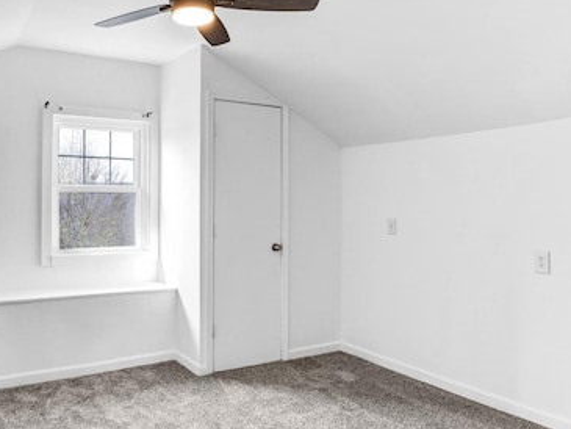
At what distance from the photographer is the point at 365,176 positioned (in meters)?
4.44

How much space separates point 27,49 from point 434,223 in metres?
3.21

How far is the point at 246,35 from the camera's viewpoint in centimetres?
351

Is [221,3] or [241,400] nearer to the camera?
[221,3]

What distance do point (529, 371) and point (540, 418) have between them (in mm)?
256

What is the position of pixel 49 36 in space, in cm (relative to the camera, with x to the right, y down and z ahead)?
(-164, -123, 359)

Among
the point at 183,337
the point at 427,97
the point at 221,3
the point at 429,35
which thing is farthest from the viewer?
the point at 183,337

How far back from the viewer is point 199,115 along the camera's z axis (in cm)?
389

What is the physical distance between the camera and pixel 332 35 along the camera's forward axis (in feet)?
10.6

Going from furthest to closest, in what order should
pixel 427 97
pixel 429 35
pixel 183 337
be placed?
pixel 183 337 > pixel 427 97 > pixel 429 35

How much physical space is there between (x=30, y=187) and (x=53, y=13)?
4.43 ft

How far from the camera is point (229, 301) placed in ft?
13.2

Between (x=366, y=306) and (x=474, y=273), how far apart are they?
104cm

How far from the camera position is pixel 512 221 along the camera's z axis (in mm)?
3411

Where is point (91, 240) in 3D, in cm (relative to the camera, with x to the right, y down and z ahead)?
(-156, 21, 416)

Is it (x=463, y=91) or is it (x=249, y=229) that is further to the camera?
(x=249, y=229)

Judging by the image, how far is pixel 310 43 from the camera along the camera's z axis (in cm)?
339

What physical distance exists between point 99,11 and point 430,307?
9.60 ft

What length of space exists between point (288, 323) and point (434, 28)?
2.44 m

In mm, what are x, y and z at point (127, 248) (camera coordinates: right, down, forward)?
(-1302, 277, 4305)

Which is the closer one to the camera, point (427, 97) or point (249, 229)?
point (427, 97)

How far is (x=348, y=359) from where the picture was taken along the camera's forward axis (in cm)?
441

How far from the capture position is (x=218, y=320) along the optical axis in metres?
3.97
